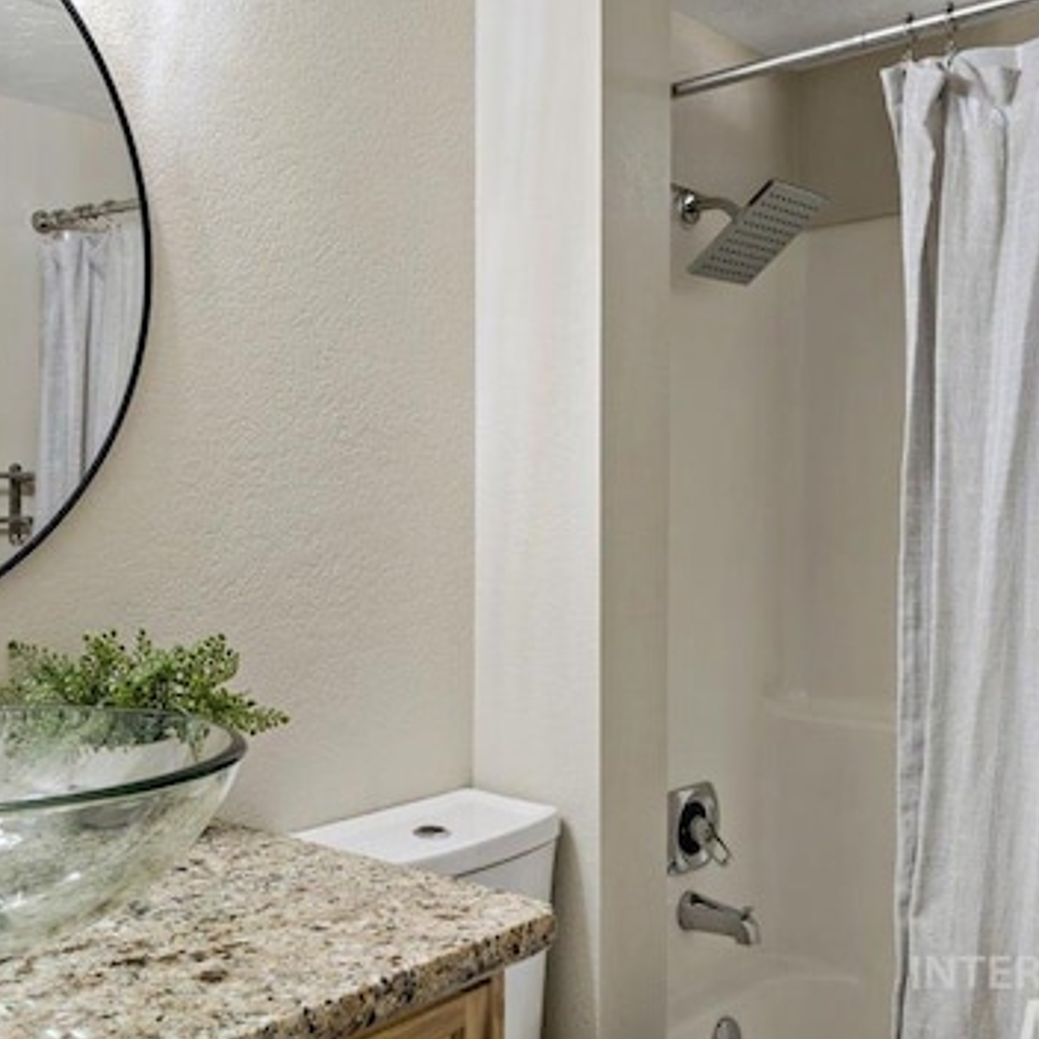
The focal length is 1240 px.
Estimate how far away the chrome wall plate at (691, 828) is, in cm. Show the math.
Edges: (688, 783), (694, 872)
Real span ≈ 17.0 cm
Span in the image = √((694 − 688)² + (872 − 783)²) = 89 px
Depth = focal length × real span / span in the image = 1240 × 17.0 / 89 = 236.9 cm
